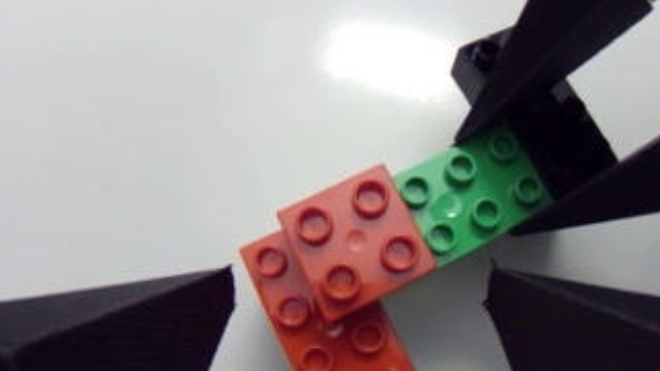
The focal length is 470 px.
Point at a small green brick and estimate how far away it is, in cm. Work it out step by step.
Location: (472, 191)
Endpoints: (450, 148), (497, 237)
Apparent size = sqrt((497 - 450)^2 + (237 - 148)^2) = 101 px
Physical size: about 3.1 cm
Depth = focal length * physical size / apparent size = 470 * 3.1 / 101 = 14.4 cm
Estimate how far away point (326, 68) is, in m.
0.22
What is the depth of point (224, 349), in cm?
17.5
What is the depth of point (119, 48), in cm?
22.6
